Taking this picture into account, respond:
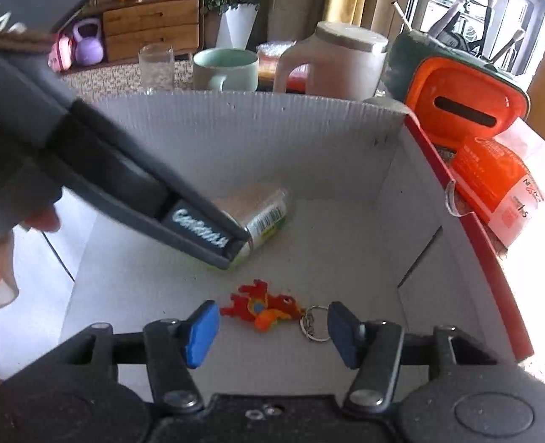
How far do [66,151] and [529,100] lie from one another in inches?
18.01

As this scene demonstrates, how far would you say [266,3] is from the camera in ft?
4.712

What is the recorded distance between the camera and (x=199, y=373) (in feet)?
0.596

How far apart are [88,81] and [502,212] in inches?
26.28

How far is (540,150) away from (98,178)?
1.306 ft

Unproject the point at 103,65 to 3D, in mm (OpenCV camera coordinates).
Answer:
(-874, -818, 1318)

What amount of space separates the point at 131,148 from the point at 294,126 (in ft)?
0.610

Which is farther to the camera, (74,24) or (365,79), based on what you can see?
(74,24)

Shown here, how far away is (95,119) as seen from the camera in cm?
6.3

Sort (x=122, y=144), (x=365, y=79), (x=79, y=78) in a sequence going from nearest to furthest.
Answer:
(x=122, y=144) < (x=365, y=79) < (x=79, y=78)

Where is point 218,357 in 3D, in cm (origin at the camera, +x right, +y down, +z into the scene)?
(-3.6, 8.8, 19.0)

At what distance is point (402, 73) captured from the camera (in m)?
0.334

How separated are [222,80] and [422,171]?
0.241 metres

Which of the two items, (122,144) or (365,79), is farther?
(365,79)

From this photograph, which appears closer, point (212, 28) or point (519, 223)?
point (519, 223)

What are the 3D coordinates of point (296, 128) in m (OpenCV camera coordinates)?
(0.019, -0.073, 0.239)

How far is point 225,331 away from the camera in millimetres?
203

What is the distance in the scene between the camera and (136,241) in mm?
246

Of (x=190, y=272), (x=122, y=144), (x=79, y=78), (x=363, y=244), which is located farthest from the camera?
(x=79, y=78)

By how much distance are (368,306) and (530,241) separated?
0.851 feet

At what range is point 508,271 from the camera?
0.857 ft

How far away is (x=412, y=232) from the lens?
0.215 meters

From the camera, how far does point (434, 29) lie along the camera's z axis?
33.1cm
